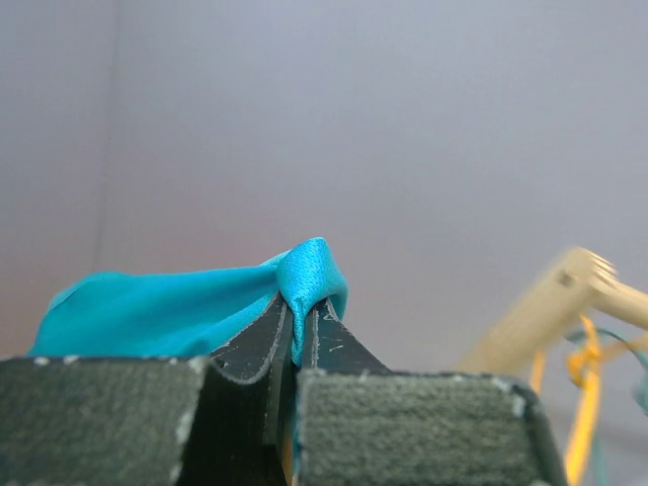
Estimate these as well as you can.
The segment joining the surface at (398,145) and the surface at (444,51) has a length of 134 millimeters.
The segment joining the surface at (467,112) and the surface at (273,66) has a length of 272 millimeters.
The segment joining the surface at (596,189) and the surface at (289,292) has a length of 629 millimeters.
